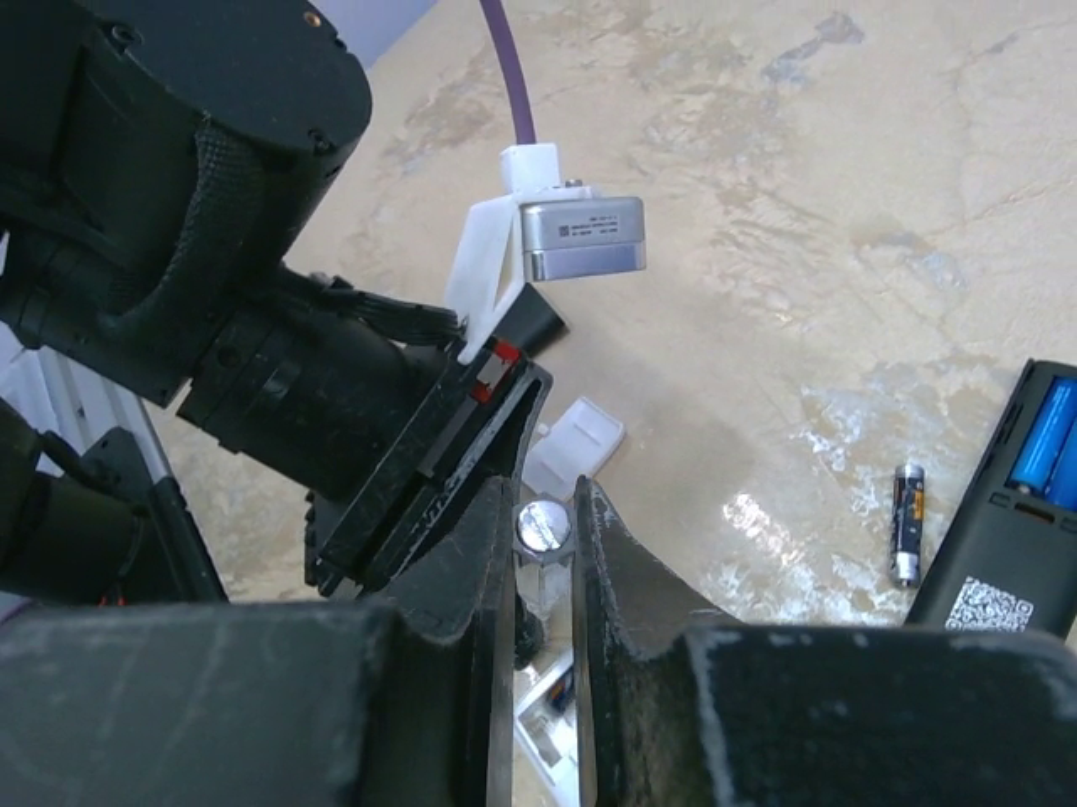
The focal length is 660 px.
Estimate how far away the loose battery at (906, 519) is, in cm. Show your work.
Actual size: about 4.4 cm
Edges: (903, 587), (910, 465)
Apparent size = sqrt((910 - 903)^2 + (587 - 465)^2) = 122 px
Distance from the camera = focal length * actual size / apparent size = 660 * 4.4 / 122 = 23.8 cm
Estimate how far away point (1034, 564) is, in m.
0.204
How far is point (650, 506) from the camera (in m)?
0.279
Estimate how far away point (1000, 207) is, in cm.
27.7
